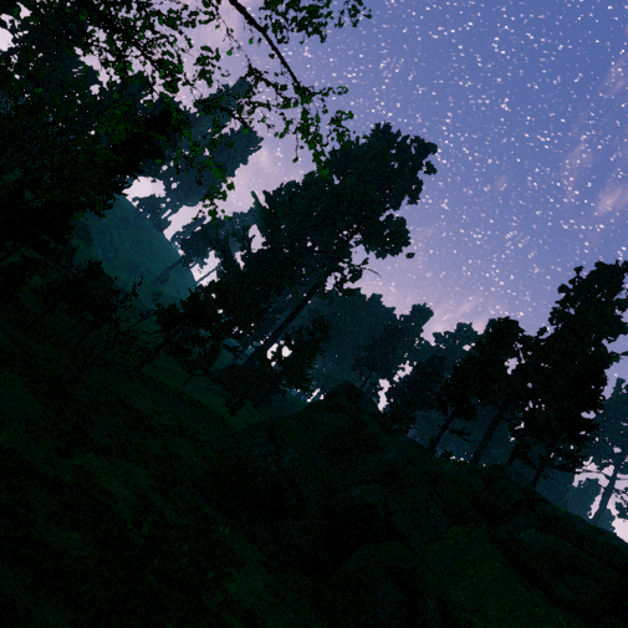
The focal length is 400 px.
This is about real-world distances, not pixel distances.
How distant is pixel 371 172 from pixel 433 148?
13.1 m

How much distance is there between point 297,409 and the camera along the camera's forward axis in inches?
2674

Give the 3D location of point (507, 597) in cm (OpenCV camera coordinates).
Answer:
(973, 1420, 2093)

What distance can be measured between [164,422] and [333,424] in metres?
12.8

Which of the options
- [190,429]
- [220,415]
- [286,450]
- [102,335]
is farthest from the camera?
[102,335]

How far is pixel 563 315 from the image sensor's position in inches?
2060

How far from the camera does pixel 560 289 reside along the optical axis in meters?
58.7

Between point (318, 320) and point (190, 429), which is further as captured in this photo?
point (318, 320)

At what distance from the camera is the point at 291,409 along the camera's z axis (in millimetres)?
66564

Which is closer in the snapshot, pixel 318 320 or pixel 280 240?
pixel 318 320

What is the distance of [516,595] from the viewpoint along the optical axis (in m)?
21.0

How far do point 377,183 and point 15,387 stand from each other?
71.2 metres

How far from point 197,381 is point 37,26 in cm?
7040

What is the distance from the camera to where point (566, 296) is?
5435cm

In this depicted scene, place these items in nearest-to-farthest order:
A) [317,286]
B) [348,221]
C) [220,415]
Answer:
[220,415]
[317,286]
[348,221]

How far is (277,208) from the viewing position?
7361cm

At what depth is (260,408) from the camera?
58.5 m

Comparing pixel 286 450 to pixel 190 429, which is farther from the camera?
pixel 190 429

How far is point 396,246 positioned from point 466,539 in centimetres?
4875

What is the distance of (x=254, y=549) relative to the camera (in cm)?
1708

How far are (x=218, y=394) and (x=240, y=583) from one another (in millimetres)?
39677

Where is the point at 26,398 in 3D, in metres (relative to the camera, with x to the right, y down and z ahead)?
(-11.32, 3.30, 15.65)

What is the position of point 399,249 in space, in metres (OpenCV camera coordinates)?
(14.68, -11.23, 68.17)
